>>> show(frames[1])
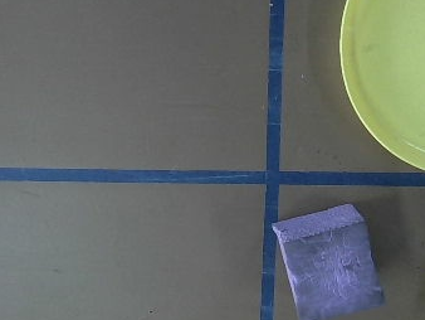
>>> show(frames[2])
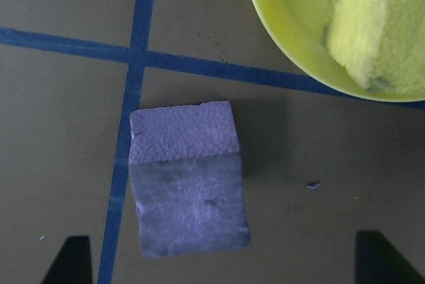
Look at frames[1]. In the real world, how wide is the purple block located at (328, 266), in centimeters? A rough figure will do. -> 6 cm
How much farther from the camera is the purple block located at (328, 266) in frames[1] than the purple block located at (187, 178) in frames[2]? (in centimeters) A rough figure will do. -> 17 cm
